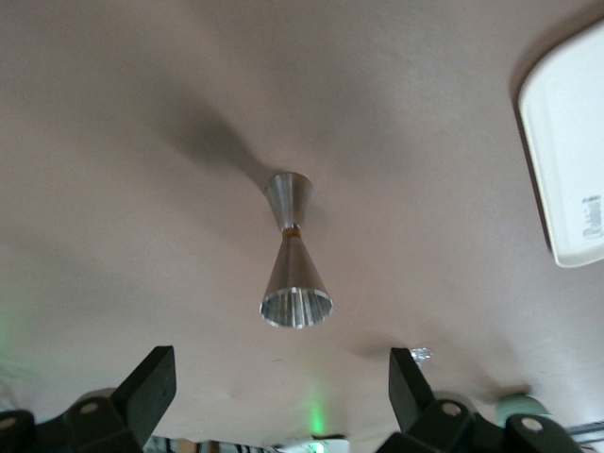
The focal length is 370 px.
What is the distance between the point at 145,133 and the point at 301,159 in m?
0.114

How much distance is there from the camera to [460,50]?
0.231 meters

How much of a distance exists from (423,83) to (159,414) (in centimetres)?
24.3

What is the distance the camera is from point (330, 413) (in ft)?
2.980

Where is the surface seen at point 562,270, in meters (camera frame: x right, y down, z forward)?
(0.329, 0.051, 0.464)

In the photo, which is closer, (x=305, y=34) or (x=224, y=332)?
(x=305, y=34)

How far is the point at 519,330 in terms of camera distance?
610 mm

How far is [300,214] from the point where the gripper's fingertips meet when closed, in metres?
0.152

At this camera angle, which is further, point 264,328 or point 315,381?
point 315,381

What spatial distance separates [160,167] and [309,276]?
0.471 ft

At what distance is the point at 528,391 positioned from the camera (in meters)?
0.931

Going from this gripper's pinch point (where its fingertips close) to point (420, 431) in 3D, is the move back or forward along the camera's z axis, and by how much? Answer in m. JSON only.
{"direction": "back", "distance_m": 0.071}

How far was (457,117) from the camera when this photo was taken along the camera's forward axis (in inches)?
10.65

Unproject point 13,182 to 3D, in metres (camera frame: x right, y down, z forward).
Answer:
(-0.220, -0.036, 0.274)

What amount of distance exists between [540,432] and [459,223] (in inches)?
11.74

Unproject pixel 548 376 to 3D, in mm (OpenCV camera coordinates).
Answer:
(565, 337, 839)

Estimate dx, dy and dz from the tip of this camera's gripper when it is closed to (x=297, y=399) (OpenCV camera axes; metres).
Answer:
(-0.005, 0.302, 0.620)

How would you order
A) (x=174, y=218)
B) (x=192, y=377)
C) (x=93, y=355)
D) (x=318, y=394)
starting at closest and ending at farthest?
(x=174, y=218) < (x=93, y=355) < (x=192, y=377) < (x=318, y=394)

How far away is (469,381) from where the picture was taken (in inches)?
31.94

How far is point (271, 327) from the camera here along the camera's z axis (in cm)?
50.4

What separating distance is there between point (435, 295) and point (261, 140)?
0.332m

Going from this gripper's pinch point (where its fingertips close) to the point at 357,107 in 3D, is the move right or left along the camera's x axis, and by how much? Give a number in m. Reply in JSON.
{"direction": "right", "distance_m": 0.047}

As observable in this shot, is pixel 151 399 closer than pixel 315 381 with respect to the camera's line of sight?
Yes

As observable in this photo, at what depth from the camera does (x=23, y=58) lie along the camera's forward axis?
0.209m

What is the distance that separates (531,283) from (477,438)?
461 mm

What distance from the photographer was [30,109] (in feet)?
0.764

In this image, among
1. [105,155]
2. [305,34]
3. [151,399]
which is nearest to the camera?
[151,399]
